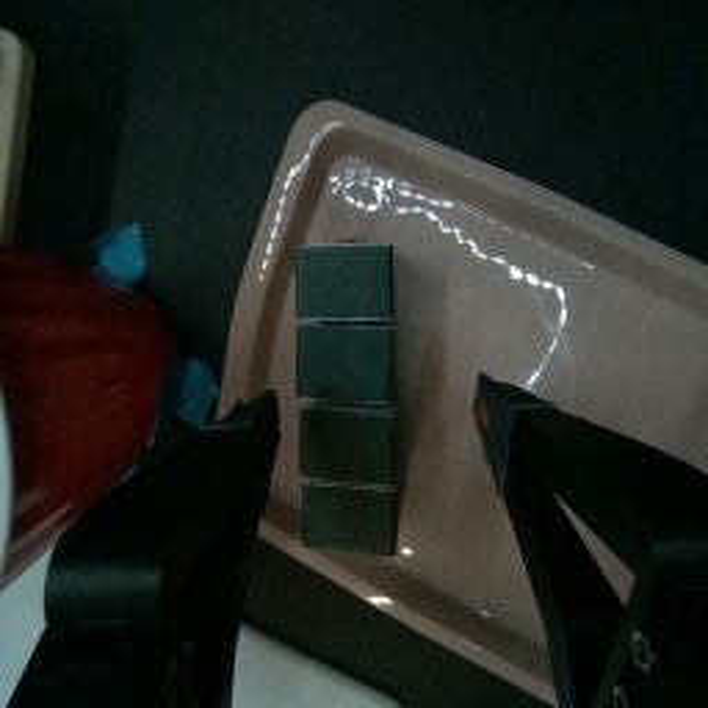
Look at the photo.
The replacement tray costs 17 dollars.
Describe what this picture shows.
A robot gripper reaches over a pale pink tray holding a row of dark green blocks, with a red object off to the left.
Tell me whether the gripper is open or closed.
Open
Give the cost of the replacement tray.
17 dollars
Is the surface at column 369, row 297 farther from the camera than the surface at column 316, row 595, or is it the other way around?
surface at column 316, row 595
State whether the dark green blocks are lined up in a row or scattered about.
Lined up in a row
